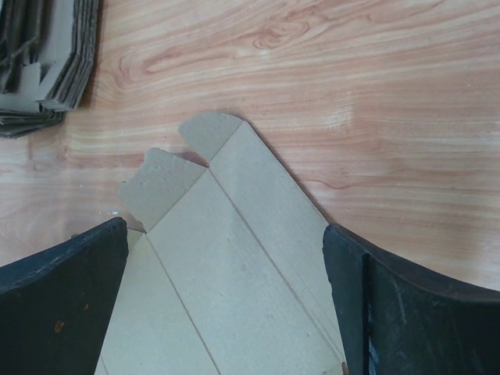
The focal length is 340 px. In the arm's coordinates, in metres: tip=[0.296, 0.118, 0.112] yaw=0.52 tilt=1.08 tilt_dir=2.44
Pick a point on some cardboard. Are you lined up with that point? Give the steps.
Cardboard: pixel (223, 312)
Spot straight below the gripper: (307, 223)
Error right in the picture ≈ -0.072 m
Error up in the picture ≈ -0.069 m
Picture right, in the arm's axes = (cos(yaw), sin(yaw)) = (cos(0.52), sin(0.52)) = (0.868, 0.497)
Picture up, in the arm's axes = (-sin(yaw), cos(yaw)) = (-0.497, 0.868)
Move = error right · picture right + error up · picture up = -0.072 · (0.868, 0.497) + (-0.069) · (-0.497, 0.868) = (-0.028, -0.096) m
New position = tip + move = (0.296, 0.118) + (-0.028, -0.096) = (0.268, 0.022) m
Length of the move = √((-0.028)² + (-0.096)²) = 0.100 m
Lined up (within 0.02 m)? 0.100 ≥ 0.02, so no
